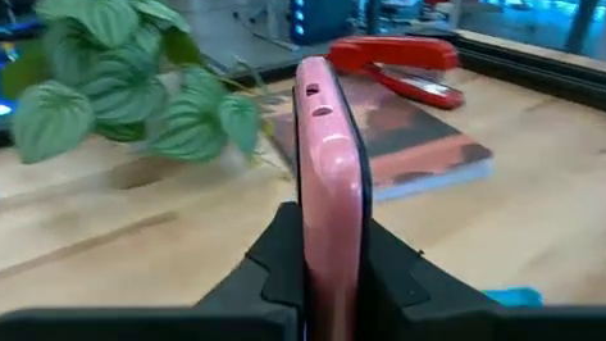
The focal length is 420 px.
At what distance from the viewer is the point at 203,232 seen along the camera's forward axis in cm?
28.4

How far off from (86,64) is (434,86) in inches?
13.94

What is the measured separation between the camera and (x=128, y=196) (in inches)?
12.55

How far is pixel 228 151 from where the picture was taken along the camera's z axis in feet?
1.220

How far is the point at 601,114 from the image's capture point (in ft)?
1.460

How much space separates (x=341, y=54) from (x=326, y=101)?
45.7cm

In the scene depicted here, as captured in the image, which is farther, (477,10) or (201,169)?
(477,10)

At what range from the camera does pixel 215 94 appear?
0.328m

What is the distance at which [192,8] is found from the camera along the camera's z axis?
4969mm

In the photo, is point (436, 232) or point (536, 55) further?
point (536, 55)

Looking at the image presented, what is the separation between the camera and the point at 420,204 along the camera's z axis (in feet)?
1.018

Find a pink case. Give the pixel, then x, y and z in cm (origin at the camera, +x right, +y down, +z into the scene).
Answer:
(328, 164), at (0.4, -0.1, 7.6)

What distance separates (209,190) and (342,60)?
11.21 inches

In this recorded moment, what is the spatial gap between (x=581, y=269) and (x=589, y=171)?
13.0 centimetres

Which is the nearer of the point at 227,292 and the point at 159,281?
the point at 227,292

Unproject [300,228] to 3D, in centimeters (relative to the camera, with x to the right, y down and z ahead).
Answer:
(-0.1, 1.2, 8.9)

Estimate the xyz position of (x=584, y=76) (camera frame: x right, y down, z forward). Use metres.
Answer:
(0.336, -0.113, 0.502)

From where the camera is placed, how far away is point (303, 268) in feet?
0.255
